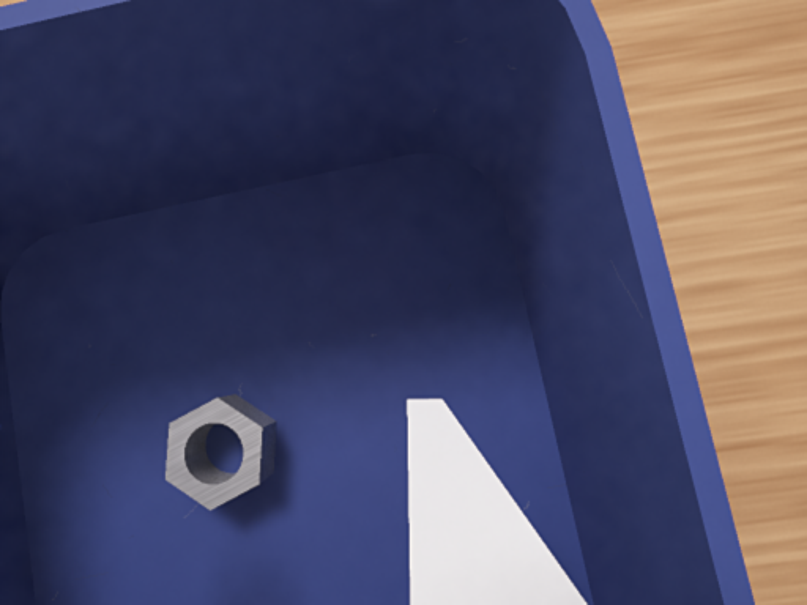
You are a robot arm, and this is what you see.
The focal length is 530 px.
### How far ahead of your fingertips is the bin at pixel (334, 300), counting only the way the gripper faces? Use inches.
The bin at pixel (334, 300): 2.7 inches.

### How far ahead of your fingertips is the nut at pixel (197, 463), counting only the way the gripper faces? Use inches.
The nut at pixel (197, 463): 1.5 inches.

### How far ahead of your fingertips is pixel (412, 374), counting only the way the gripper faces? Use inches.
Pixel (412, 374): 2.2 inches.

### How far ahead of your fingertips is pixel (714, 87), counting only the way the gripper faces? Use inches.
Pixel (714, 87): 4.1 inches.

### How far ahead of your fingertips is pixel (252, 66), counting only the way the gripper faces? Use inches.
Pixel (252, 66): 1.7 inches.

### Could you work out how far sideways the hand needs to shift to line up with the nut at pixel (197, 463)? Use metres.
That's 0.024 metres to the left.

